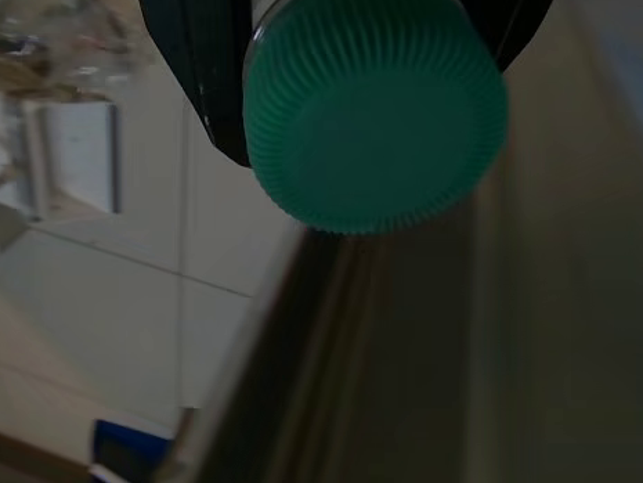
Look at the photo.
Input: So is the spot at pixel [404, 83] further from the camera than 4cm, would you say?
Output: yep
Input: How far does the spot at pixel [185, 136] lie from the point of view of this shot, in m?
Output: Approximately 0.910m.
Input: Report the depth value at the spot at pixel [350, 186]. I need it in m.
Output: Roughly 0.072m.
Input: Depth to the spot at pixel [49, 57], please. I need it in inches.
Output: I'd say 31.1in.
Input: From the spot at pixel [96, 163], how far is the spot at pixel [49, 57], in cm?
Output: roughly 23.1cm
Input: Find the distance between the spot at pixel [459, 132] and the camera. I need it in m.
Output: I'd estimate 0.069m.
